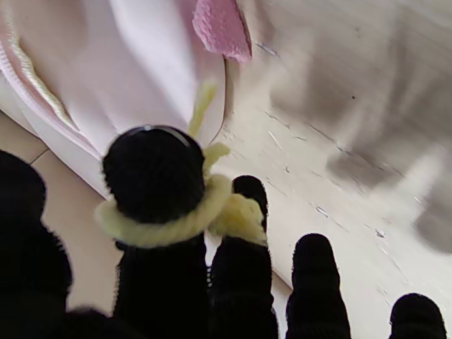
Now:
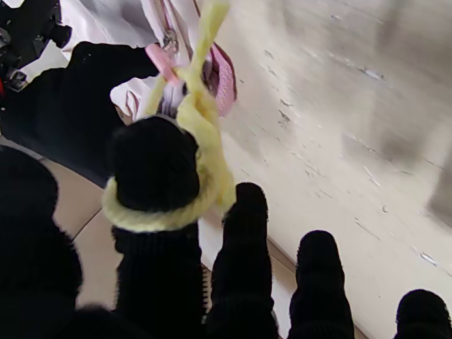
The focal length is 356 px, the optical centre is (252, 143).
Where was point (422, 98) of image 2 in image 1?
[308, 73]
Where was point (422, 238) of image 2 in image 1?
[318, 194]
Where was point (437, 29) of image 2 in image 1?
[314, 15]
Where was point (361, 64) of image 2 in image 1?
[259, 39]
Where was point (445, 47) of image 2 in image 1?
[320, 32]
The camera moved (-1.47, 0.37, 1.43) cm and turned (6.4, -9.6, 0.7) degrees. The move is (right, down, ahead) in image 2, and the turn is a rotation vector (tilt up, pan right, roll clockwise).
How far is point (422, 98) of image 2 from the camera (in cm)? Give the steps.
Match in image 1: (308, 73)
Lens distortion: small
With the camera's turn undone = (308, 73) rotated by (-6.4, 9.6, -0.7) degrees = (369, 111)
Shift in x = 369 − 422 = -53 px
Pixels from centre = 369 − 252 = 117 px
Depth = (focal length × move right − pixels from centre × move ahead) ÷ shift = (356 × (-1.47) − 117 × 1.43) ÷ (-53) = (-523.32 − 167.31) ÷ (-53) = -690.63 ÷ (-53) = 13.0 cm
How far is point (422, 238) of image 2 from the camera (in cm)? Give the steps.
Match in image 1: (318, 194)
Lens distortion: small
With the camera's turn undone = (318, 194) rotated by (-6.4, 9.6, -0.7) degrees = (386, 238)
Shift in x = 386 − 422 = -36 px
Pixels from centre = 386 − 252 = 134 px
Depth = (focal length × move right − pixels from centre × move ahead) ÷ shift = (356 × (-1.47) − 134 × 1.43) ÷ (-36) = (-523.32 − 191.62) ÷ (-36) = -714.94 ÷ (-36) = 19.9 cm
